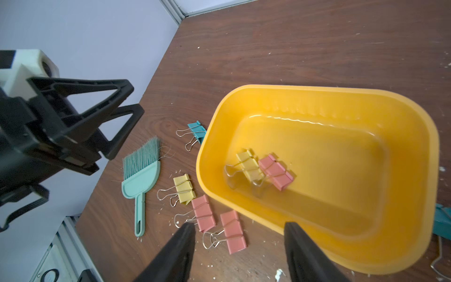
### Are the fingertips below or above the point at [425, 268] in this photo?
Above

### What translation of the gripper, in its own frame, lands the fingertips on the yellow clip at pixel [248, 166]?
2.7 cm to the right; 6.1 cm down; 15.2 cm forward

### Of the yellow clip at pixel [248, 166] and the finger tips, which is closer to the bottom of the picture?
The finger tips

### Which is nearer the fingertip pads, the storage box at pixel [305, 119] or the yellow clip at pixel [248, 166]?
The yellow clip

